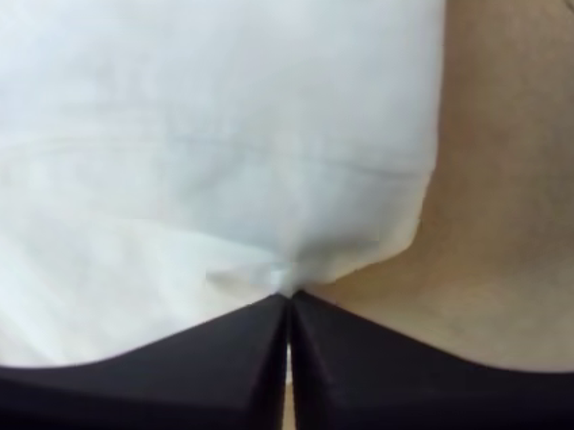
[INFO] depth to the spot at pixel (520, 291): 0.105 metres
[INFO] point-to-point distance the spot at pixel (423, 134)–the spot at pixel (329, 48): 0.026 metres
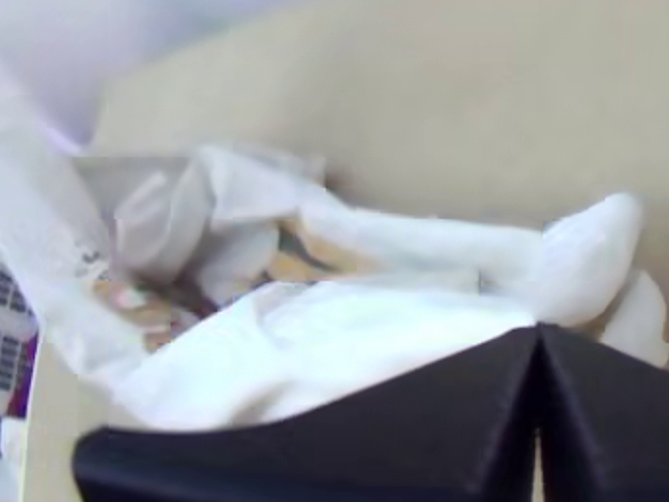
[INFO] depth to the spot at pixel (576, 200): 0.367 metres
[INFO] point-to-point distance the spot at pixel (576, 200)–the spot at pixel (425, 198): 0.110 metres
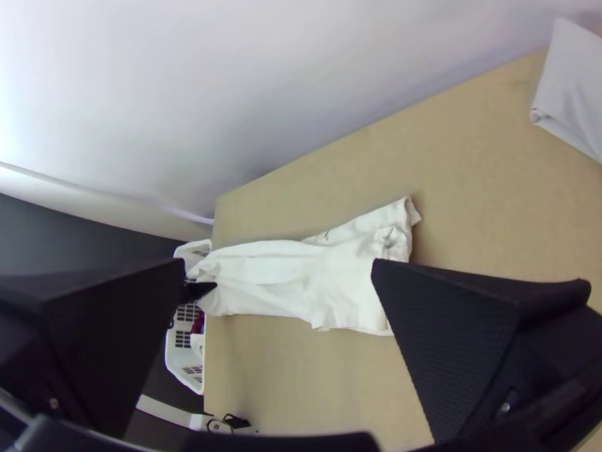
[INFO] depth to the spot at pixel (450, 70): 0.444 metres
[INFO] point-to-point distance the spot at pixel (471, 380)–the spot at pixel (201, 258): 1.281 metres
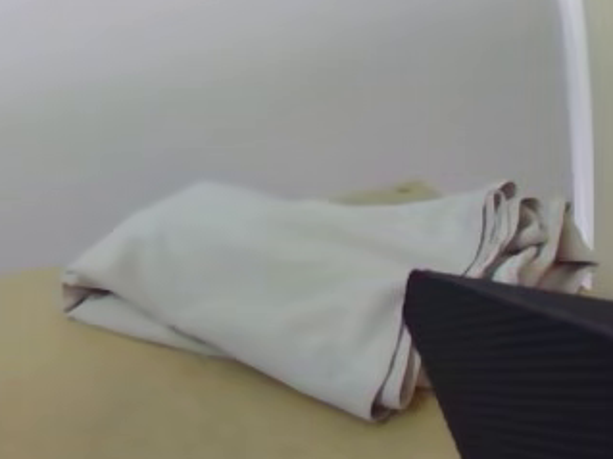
[INFO] depth to the spot at pixel (521, 340): 0.079 metres
[INFO] point-to-point distance the spot at pixel (346, 100)–the spot at pixel (587, 158): 0.331 metres
